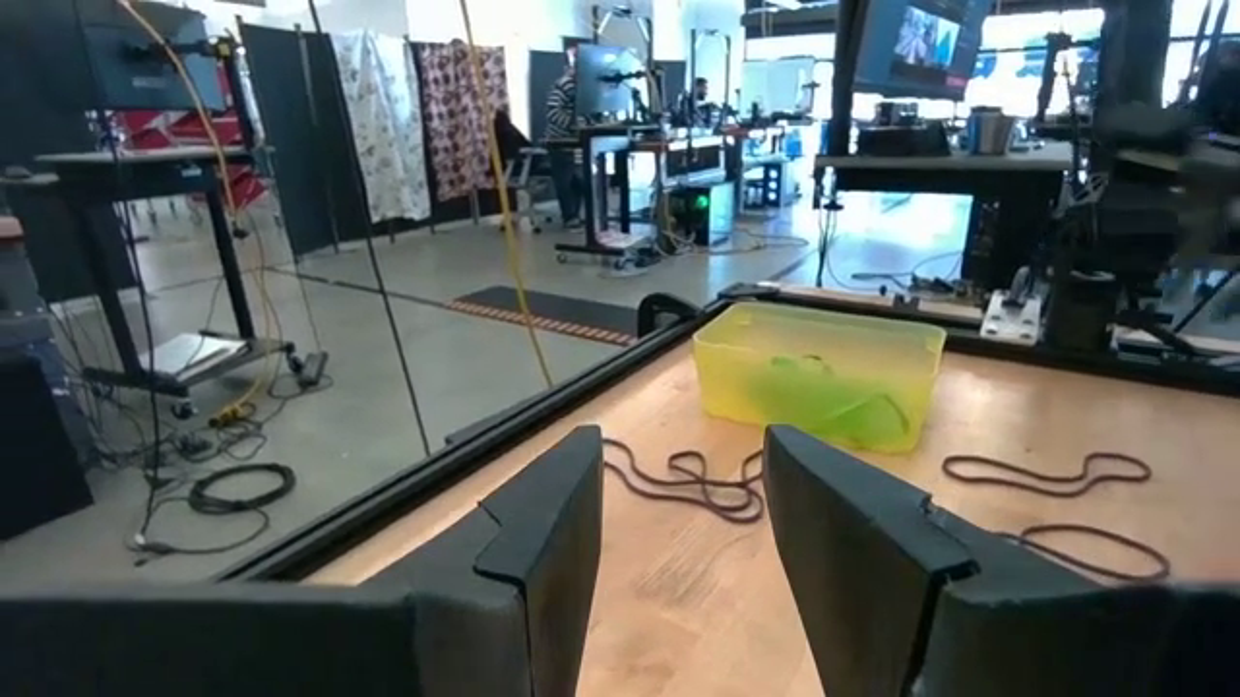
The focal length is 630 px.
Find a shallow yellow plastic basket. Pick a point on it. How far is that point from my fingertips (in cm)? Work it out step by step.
Where the fingertips would meet: at (683, 464), depth ≈ 11.0 cm
Shallow yellow plastic basket: at (820, 370), depth ≈ 46.7 cm
Ahead = object depth - fingertip depth = 46.7 - 11.0 = 35.7 cm
Right of the fingertips ≈ 13.5 cm
Down from the fingertips ≈ -0.7 cm
Total distance = sqrt(ahead^2 + right^2 + down^2) = sqrt(35.7^2 + 13.5^2 + (-0.7)^2) = 38.2 cm
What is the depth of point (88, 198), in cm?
222.6
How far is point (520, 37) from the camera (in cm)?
483.8
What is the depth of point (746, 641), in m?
0.302
